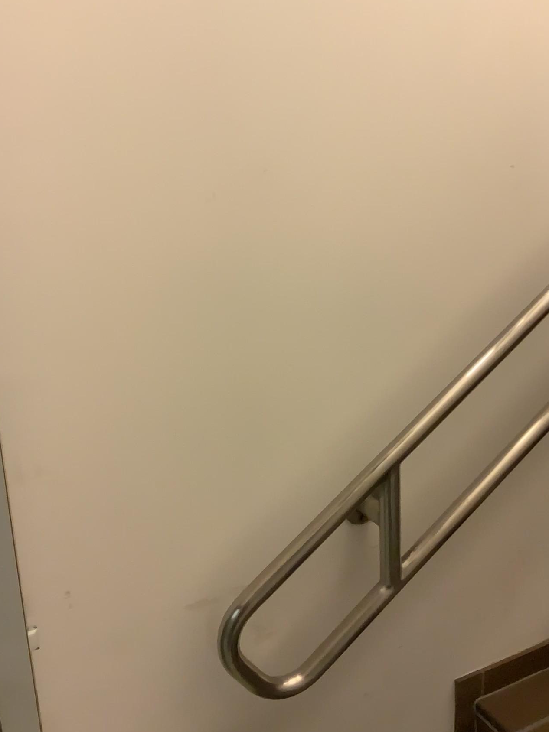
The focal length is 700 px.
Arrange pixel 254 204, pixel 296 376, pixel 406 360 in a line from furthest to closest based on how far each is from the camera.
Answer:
pixel 406 360 → pixel 296 376 → pixel 254 204

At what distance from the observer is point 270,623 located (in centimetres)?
114

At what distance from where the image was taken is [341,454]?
113 centimetres

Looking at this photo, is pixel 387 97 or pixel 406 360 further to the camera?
pixel 406 360

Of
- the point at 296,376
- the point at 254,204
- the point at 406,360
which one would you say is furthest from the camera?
the point at 406,360

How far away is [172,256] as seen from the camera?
94 cm

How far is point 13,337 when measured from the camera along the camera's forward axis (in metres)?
0.87

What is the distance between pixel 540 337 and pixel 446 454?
0.28m

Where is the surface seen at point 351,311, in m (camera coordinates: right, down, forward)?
(0.12, -0.08, 1.08)

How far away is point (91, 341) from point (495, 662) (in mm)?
1036

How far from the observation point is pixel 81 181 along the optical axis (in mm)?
869

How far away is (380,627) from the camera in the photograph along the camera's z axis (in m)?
1.24

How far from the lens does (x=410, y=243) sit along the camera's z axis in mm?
1102

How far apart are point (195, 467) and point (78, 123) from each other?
1.62 feet

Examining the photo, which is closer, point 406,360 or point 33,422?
point 33,422

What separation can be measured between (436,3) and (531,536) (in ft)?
3.19

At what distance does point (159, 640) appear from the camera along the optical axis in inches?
41.5

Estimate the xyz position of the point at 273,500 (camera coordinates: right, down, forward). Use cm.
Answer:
(0, 21, 109)

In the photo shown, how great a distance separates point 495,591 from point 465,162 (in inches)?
31.8

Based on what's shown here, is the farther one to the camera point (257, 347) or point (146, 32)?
point (257, 347)

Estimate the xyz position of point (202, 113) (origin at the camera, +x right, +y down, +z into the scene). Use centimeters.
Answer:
(-10, -33, 91)

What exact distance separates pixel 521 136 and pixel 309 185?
0.41 m

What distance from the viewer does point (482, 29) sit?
3.52ft
